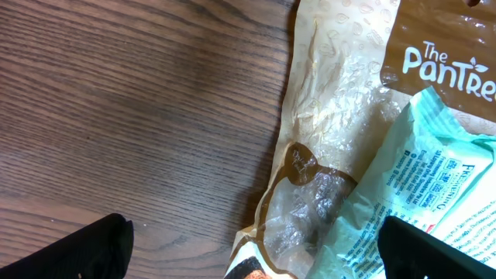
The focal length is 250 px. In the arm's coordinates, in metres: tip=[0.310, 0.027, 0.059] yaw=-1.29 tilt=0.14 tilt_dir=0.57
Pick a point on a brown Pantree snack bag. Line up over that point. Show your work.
Brown Pantree snack bag: pixel (381, 49)
Going straight down, the gripper lands at: (251, 159)
Gap right in the picture ≈ 0.059 m
Gap up in the picture ≈ 0.066 m
Picture right, in the arm's axes = (cos(yaw), sin(yaw)) = (cos(-1.29), sin(-1.29)) = (0.277, -0.961)
Picture up, in the arm's axes = (-sin(yaw), cos(yaw)) = (0.961, 0.277)
Move = gap right × picture right + gap up × picture up = 0.059 × (0.277, -0.961) + 0.066 × (0.961, 0.277) = (0.080, -0.038) m
Goal = tip + move = (0.310, 0.027) + (0.080, -0.038) = (0.390, -0.011) m
Distance to move = √(0.080² + (-0.038)²) = 0.089 m
Lined up before moving (within 0.02 m)? 0.089 ≥ 0.02, so no
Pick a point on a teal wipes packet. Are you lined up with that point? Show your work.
Teal wipes packet: pixel (432, 161)
Going straight down, the gripper lands at: (251, 159)
Gap right in the picture ≈ 0.066 m
Gap up in the picture ≈ 0.028 m
Picture right, in the arm's axes = (cos(yaw), sin(yaw)) = (cos(-1.29), sin(-1.29)) = (0.277, -0.961)
Picture up, in the arm's axes = (-sin(yaw), cos(yaw)) = (0.961, 0.277)
Move = gap right × picture right + gap up × picture up = 0.066 × (0.277, -0.961) + 0.028 × (0.961, 0.277) = (0.045, -0.056) m
Goal = tip + move = (0.310, 0.027) + (0.045, -0.056) = (0.355, -0.029) m
Distance to move = √(0.045² + (-0.056)²) = 0.072 m
Lined up (within 0.02 m)? 0.072 ≥ 0.02, so no
